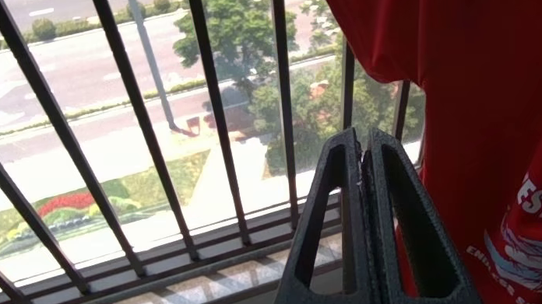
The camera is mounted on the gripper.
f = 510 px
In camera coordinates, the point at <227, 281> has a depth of 1195 millimeters.
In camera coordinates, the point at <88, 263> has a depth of 1142 millimeters.
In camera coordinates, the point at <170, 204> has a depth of 1065 millimeters.
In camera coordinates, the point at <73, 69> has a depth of 806 millimeters.
